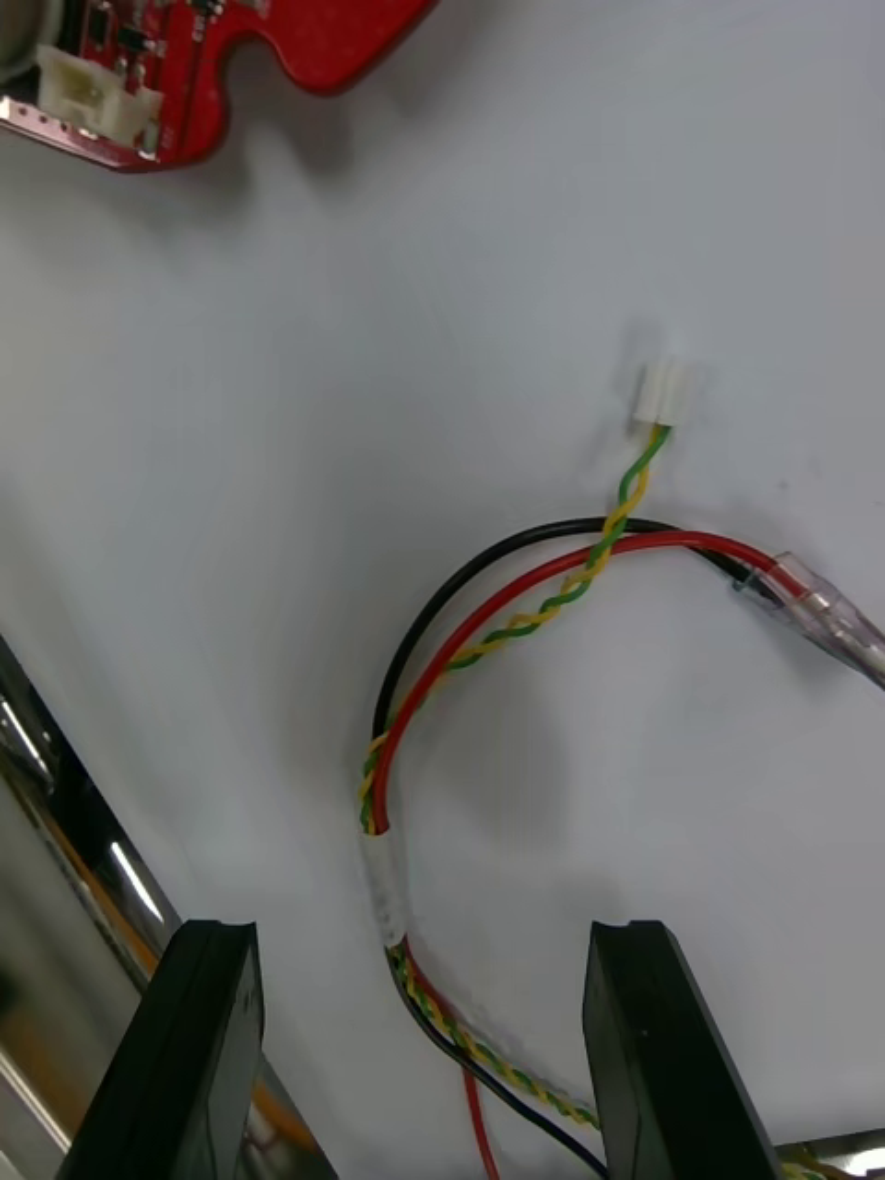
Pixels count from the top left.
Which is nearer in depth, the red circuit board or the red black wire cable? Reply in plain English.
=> Looking at the red circuit board and the red black wire cable, what sits nearer the lens is the red circuit board.
